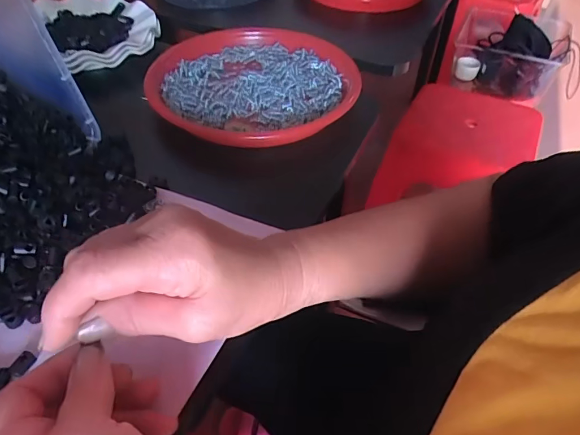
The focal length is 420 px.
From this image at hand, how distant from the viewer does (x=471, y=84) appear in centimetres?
132.5

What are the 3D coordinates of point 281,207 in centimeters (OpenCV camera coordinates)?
(-1.0, -1.2, 49.5)

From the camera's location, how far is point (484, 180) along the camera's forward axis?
1.141 feet

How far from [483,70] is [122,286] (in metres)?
1.370

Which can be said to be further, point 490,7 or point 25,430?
point 490,7

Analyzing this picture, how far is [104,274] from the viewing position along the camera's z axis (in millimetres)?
184

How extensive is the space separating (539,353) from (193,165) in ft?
1.151

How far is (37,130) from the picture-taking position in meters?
0.376

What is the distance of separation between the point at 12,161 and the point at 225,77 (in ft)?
0.844

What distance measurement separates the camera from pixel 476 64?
126.3 centimetres

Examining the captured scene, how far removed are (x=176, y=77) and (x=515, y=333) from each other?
1.462ft

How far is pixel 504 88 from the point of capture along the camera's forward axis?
4.381 ft

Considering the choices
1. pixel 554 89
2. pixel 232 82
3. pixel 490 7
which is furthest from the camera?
pixel 490 7

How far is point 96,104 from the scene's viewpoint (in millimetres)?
522

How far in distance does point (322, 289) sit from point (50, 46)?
1.015ft

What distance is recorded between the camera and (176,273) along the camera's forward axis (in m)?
0.194

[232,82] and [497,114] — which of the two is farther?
[497,114]

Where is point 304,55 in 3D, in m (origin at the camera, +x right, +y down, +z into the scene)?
(0.020, -0.212, 0.544)

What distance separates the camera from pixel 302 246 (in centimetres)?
26.2

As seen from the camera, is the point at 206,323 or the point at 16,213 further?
the point at 16,213

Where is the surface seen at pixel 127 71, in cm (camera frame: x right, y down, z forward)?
(-20.4, -18.4, 52.3)

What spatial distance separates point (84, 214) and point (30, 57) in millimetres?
157

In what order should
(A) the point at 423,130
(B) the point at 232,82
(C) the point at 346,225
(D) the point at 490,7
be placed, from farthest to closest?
(D) the point at 490,7 > (A) the point at 423,130 > (B) the point at 232,82 > (C) the point at 346,225
